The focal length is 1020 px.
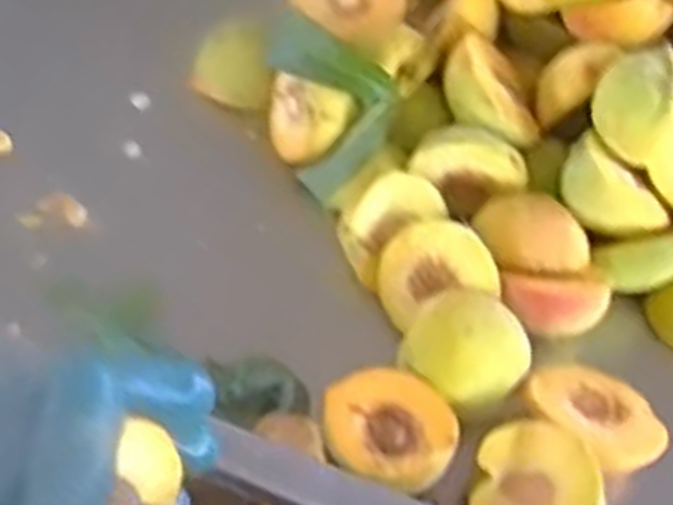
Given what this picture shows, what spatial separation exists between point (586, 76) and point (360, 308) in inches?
6.82

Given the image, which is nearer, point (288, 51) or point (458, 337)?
point (458, 337)

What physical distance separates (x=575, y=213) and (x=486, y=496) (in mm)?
163

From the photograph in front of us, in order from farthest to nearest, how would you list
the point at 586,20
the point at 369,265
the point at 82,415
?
1. the point at 586,20
2. the point at 369,265
3. the point at 82,415

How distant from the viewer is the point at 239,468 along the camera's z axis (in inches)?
16.64

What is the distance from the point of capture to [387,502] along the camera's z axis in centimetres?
42.5

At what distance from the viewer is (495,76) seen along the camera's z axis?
0.569 metres

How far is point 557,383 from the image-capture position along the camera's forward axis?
494 millimetres

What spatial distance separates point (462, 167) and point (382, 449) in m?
0.165

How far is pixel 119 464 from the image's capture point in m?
0.307

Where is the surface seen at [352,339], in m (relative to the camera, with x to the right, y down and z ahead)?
(0.009, 0.048, 0.560)

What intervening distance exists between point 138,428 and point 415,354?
0.201m

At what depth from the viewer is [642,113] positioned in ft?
1.729

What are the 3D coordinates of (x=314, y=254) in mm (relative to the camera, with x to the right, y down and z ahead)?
(-13, 2, 573)

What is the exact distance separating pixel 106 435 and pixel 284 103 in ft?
1.051

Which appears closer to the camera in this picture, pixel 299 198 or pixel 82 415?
pixel 82 415

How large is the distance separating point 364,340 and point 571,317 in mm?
111

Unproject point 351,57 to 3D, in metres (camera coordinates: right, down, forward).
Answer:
(0.007, -0.103, 0.548)

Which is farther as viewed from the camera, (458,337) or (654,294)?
(654,294)

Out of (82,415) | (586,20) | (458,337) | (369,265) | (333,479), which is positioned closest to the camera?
(82,415)

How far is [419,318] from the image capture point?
49.4 centimetres

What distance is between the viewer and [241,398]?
0.482 m

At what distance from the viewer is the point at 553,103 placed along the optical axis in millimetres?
575
